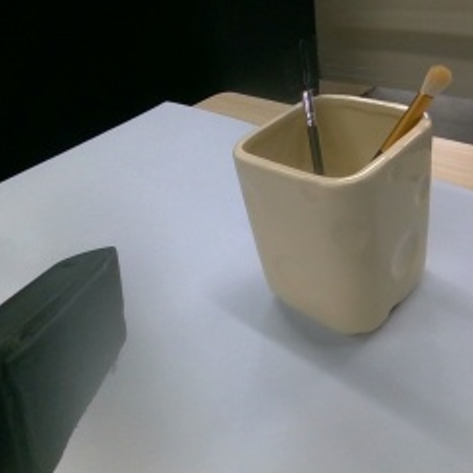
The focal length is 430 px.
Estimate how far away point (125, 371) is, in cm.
25.9
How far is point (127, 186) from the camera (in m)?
0.441
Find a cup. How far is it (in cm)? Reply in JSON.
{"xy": [339, 227], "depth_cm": 19.2}
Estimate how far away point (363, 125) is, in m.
0.246
